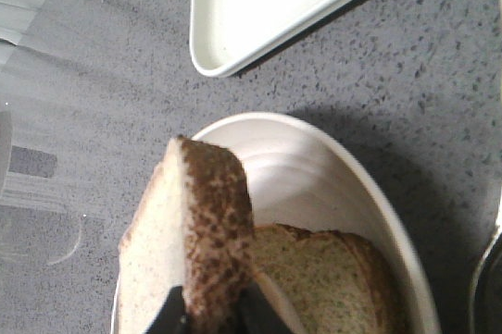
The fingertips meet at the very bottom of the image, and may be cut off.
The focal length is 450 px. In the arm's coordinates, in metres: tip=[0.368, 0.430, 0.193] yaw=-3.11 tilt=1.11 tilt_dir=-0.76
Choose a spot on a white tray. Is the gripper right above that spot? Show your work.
White tray: at (242, 19)
Going straight down, the gripper lands at: (354, 323)
Gap right in the image: about -0.066 m
Gap up in the image: about 0.169 m
Image right, in the arm's axes = (cos(yaw), sin(yaw)) = (cos(-3.11), sin(-3.11)) = (-1.000, -0.032)
Image up, in the arm's axes = (-sin(yaw), cos(yaw)) = (0.032, -1.000)
Move = gap right * image right + gap up * image up = -0.066 * (-1.000, -0.032) + 0.169 * (0.032, -1.000) = (0.071, -0.167) m
Target = tip + move = (0.368, 0.430) + (0.071, -0.167) = (0.439, 0.263) m
Length of the move = sqrt(0.071^2 + (-0.167)^2) = 0.181 m
Lined up (within 0.02 m)? 0.181 >= 0.02, so no
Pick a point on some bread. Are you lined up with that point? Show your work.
Bread: at (336, 280)
Going straight down, the gripper lands at: (354, 323)
Gap right in the image: about -0.005 m
Gap up in the image: about 0.014 m
Image right, in the arm's axes = (cos(yaw), sin(yaw)) = (cos(-3.11), sin(-3.11)) = (-1.000, -0.032)
Image up, in the arm's axes = (-sin(yaw), cos(yaw)) = (0.032, -1.000)
Move = gap right * image right + gap up * image up = -0.005 * (-1.000, -0.032) + 0.014 * (0.032, -1.000) = (0.005, -0.014) m
Target = tip + move = (0.368, 0.430) + (0.005, -0.014) = (0.373, 0.416) m
Length of the move = sqrt(0.005^2 + (-0.014)^2) = 0.015 m
Lined up (within 0.02 m)? 0.015 < 0.02, so yes
